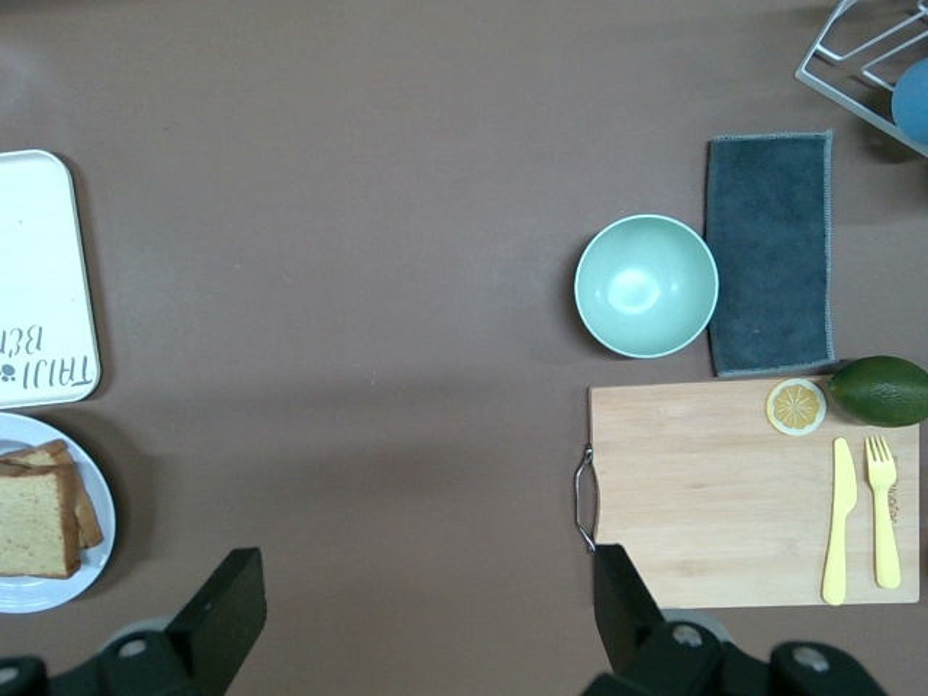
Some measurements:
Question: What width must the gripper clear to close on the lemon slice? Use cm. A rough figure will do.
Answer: 6 centimeters.

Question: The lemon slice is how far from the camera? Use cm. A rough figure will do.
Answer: 56 centimeters.

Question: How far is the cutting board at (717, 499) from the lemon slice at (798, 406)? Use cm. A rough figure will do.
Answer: 12 centimeters.

